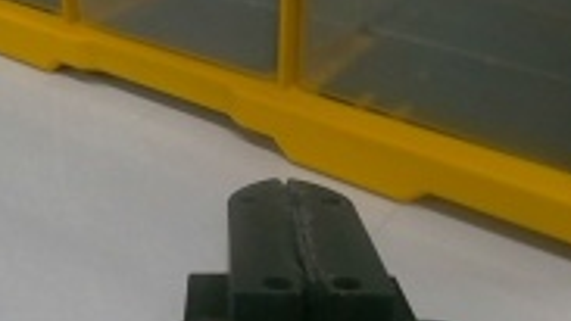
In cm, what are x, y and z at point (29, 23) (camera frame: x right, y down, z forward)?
(-12.4, -6.6, 32.5)

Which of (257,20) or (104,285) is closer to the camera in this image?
(104,285)

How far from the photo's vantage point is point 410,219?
0.799 feet

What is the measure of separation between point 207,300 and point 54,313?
12.5 centimetres

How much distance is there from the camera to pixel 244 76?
0.903ft

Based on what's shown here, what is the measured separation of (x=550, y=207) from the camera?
21.8 cm

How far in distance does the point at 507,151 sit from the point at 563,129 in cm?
1.9

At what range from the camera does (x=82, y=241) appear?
0.23m

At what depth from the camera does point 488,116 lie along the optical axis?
8.99 inches

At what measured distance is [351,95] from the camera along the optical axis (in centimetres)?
25.4

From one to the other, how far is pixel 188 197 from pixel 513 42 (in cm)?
12.1

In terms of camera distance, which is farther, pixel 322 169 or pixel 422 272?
pixel 322 169

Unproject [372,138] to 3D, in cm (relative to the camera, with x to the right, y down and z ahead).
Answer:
(3.0, -0.7, 24.1)

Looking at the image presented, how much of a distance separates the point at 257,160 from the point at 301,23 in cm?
5.7

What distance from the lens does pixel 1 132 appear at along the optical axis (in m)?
0.29

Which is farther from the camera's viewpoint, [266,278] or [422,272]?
[422,272]

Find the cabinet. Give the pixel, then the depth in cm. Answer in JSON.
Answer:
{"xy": [441, 166], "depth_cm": 23.2}

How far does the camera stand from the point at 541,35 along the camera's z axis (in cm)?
20.7
